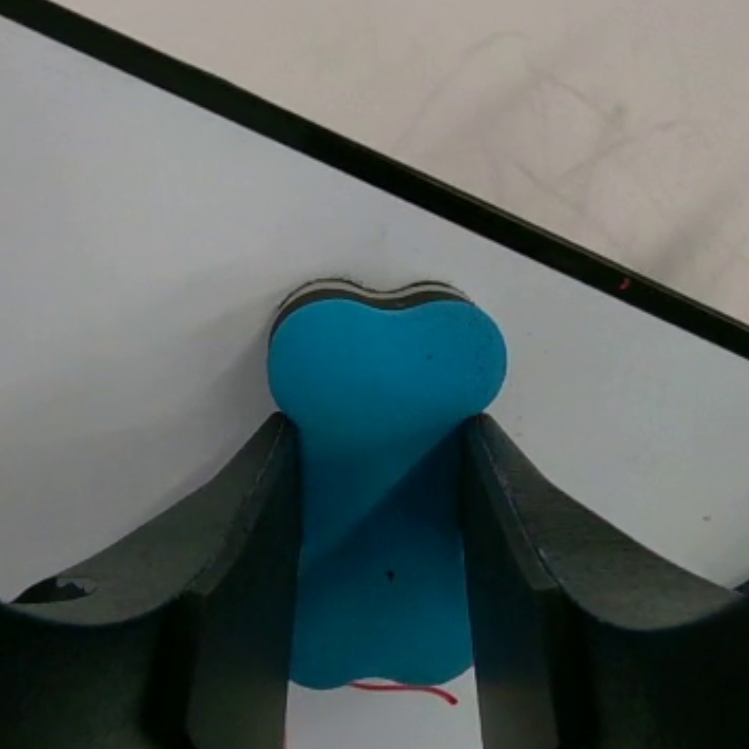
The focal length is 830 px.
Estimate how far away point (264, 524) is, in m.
0.103
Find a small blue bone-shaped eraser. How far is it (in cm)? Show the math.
Position in the image: (380, 374)
Endpoints: (387, 294), (387, 678)
Size in the image = 678 - 294 = 384 px
Physical size: about 6.9 cm
Distance from the camera = focal length * physical size / size in the image = 830 * 6.9 / 384 = 14.9 cm
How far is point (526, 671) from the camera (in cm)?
8.4
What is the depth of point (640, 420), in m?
0.151
